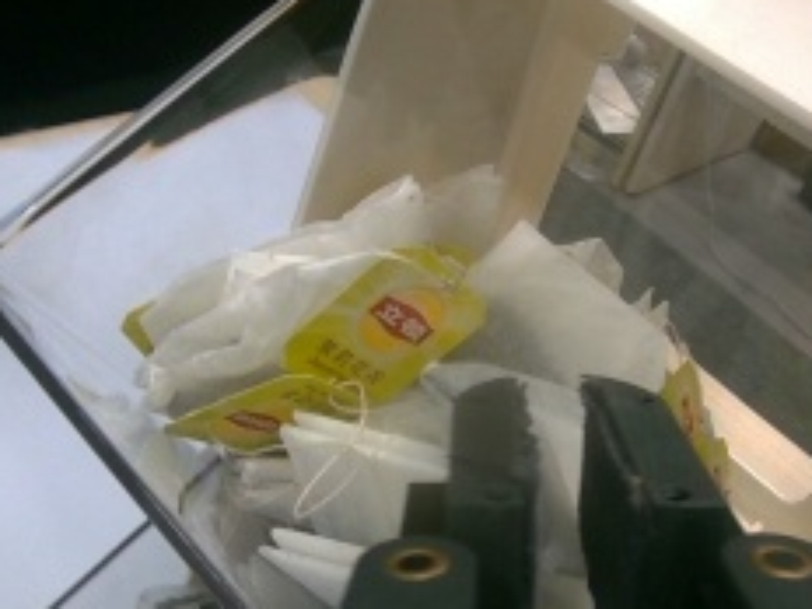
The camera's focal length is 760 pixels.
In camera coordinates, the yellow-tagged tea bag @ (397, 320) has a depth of 132 millimeters.
